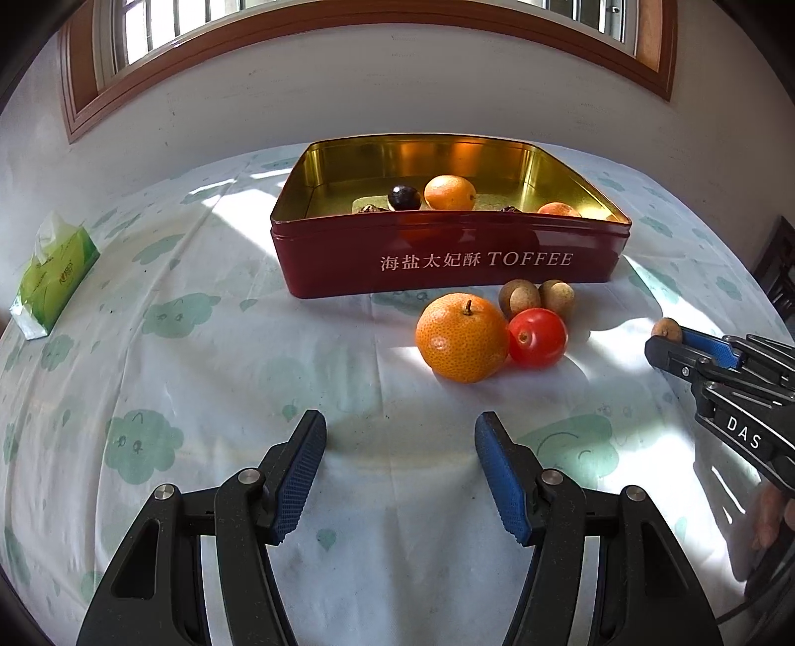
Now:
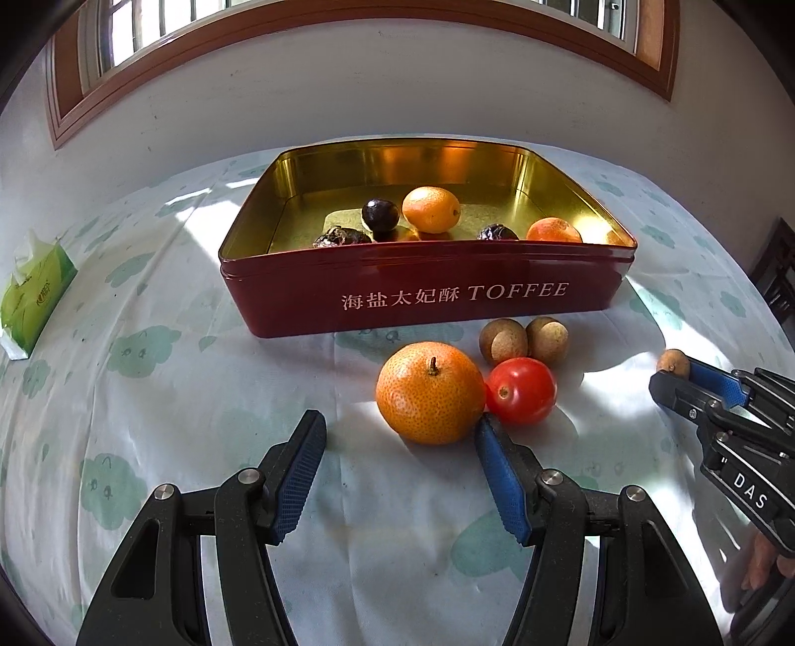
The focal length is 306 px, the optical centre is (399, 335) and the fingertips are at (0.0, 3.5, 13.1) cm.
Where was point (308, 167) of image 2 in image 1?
[334, 158]
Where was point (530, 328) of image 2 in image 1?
[542, 288]
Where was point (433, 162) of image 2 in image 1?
[445, 157]
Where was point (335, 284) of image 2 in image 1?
[374, 247]
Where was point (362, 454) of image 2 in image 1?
[401, 389]
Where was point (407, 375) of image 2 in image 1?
[445, 315]
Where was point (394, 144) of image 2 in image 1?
[410, 139]
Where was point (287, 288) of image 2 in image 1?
[332, 250]
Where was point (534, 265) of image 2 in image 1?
[542, 235]
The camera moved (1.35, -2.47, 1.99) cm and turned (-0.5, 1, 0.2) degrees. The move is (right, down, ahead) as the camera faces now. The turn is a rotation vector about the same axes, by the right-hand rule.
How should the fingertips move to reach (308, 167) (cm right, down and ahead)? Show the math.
Same point in image 1: (334, 158)
Lens distortion: too large to triangulate
Depth ≈ 24.0 cm
Right of the camera ≈ -8.3 cm
Down from the camera ≈ -15.4 cm
Offset = (right, down, depth) - fingertips = (-8.3, -15.4, 24.0) - (0.0, 3.5, 13.1) = (-8.3, -18.9, 10.9) cm
Between the fingers? no
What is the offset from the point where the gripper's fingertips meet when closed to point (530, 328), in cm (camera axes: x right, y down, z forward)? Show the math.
Same point in image 1: (542, 288)
Lens distortion: too large to triangulate
Depth ≈ 13.9 cm
Right of the camera ≈ 6.4 cm
Down from the camera ≈ -0.4 cm
Offset = (right, down, depth) - fingertips = (6.4, -0.4, 13.9) - (0.0, 3.5, 13.1) = (6.4, -3.9, 0.8) cm
Between the fingers? no
